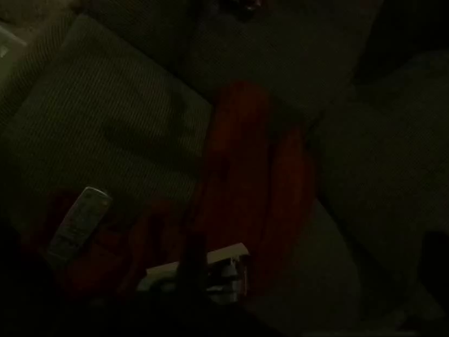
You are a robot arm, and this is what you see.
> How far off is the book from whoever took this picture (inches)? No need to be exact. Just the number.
27
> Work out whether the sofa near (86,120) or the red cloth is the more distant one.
red cloth
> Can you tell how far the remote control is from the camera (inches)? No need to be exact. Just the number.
24
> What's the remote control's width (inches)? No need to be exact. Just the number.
2
